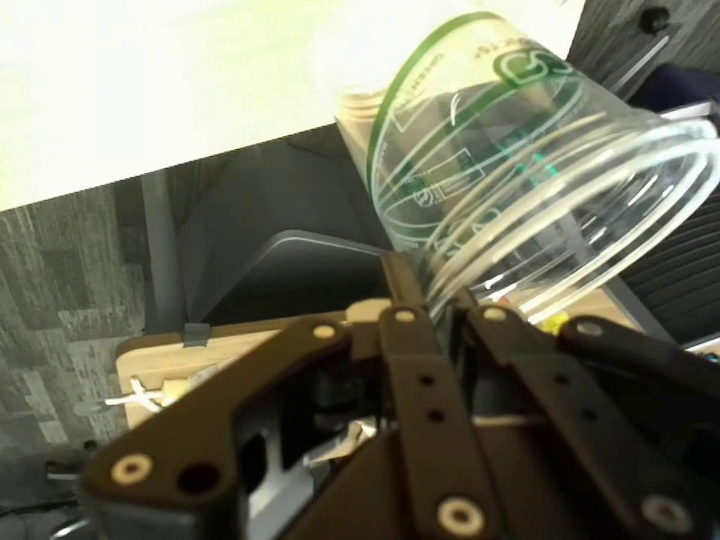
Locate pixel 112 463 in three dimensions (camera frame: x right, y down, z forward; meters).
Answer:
(-0.037, 0.029, 0.080)

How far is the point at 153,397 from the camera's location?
1.19 m

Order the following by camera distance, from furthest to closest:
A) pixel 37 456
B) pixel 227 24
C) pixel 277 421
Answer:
pixel 37 456, pixel 227 24, pixel 277 421

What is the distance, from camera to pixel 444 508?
70 millimetres

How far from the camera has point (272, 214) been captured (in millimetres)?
1312

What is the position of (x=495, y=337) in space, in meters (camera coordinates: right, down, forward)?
(0.029, 0.014, 0.119)

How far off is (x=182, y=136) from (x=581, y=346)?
14.55 inches

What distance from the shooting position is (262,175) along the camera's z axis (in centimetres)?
138.1

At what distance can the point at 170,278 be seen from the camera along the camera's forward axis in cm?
122.6

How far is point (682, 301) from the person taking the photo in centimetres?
97.9

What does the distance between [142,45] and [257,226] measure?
0.99 meters

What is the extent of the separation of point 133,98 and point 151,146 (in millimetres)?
45

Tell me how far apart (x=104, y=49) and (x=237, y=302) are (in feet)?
3.65

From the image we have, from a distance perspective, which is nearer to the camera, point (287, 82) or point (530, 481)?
point (530, 481)

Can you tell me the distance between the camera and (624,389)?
0.375 feet

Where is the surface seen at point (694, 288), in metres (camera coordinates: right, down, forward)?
(0.575, 0.032, 0.988)

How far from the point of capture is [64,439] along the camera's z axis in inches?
100.65

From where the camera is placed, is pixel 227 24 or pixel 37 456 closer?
pixel 227 24

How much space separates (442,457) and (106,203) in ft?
5.29

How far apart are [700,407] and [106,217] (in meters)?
1.65

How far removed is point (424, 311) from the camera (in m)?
0.13

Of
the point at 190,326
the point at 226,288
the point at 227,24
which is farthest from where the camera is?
the point at 226,288
